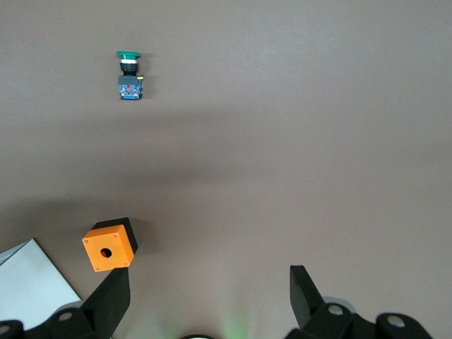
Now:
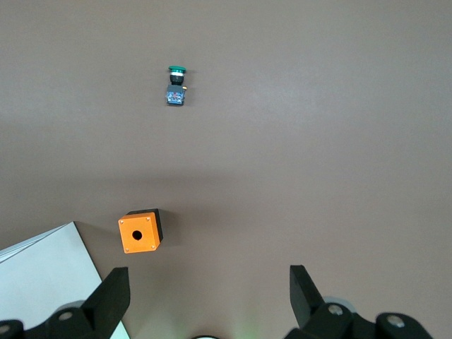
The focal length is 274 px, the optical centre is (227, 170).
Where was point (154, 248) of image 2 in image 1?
[127, 264]
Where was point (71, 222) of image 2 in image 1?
[31, 239]
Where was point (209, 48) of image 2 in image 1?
[166, 23]
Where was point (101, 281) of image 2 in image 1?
[76, 295]
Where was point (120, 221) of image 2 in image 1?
[84, 239]
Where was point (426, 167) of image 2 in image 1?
[424, 152]
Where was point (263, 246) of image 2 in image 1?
[247, 246]
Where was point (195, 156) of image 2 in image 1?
[163, 157]
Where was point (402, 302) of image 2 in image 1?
[391, 287]
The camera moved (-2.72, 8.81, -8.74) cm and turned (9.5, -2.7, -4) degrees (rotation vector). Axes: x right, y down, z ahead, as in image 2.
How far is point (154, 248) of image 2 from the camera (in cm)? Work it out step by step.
In image 1: (127, 264)
Lens distortion: small
Corrected for the turn = (127, 264) rotated by (-9.5, 2.7, 4) degrees = (127, 309)
Disparity in y = 309 - 248 = 61 px
Pixels from centre = 309 - 170 = 139 px
Depth = (focal length · move down - pixels from centre · move ahead) / disparity = (274 · 8.81 - 139 · (-8.74)) / 61 = (2413.94 - (-1214.86)) / 61 = 3628.8 / 61 = 59.5 cm
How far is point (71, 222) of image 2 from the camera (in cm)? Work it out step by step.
In image 1: (31, 239)
Lens distortion: small
Corrected for the turn = (31, 239) rotated by (-9.5, 2.7, 4) degrees = (34, 273)
Disparity in y = 273 - 222 = 51 px
Pixels from centre = 273 - 170 = 103 px
Depth = (focal length · move down - pixels from centre · move ahead) / disparity = (274 · 8.81 - 103 · (-8.74)) / 51 = (2413.94 - (-900.22)) / 51 = 3314.16 / 51 = 65.0 cm
